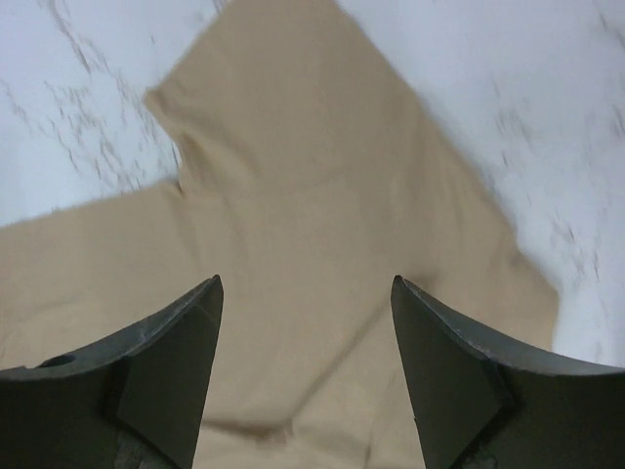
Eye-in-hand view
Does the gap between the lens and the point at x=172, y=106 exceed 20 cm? yes
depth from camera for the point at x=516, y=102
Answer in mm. Approximately 266 mm.
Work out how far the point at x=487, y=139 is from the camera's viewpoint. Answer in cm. Around 27.4 cm.
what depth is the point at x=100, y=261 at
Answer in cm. Estimated at 38.4 cm.
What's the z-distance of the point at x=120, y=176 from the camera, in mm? Roughly 366 mm.
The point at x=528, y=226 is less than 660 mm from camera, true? yes
